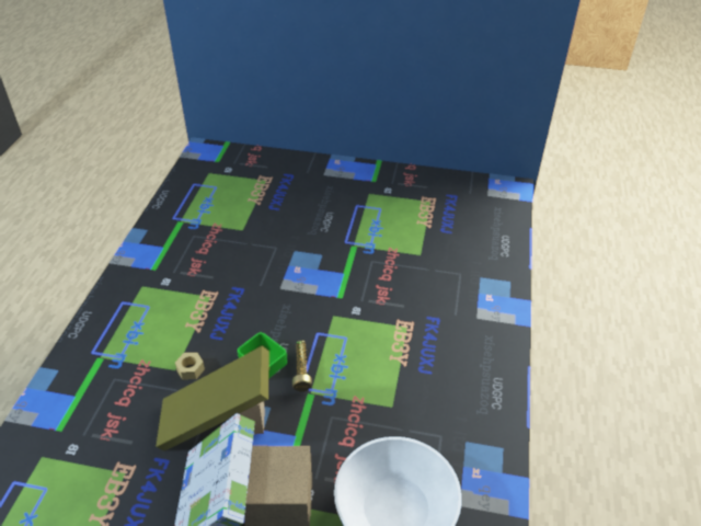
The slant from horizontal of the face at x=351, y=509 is 40°.
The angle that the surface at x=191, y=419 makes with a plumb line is 55°.
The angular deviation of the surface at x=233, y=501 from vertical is 51°.
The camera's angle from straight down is 47°.
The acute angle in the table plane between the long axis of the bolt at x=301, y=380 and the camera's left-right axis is 86°.
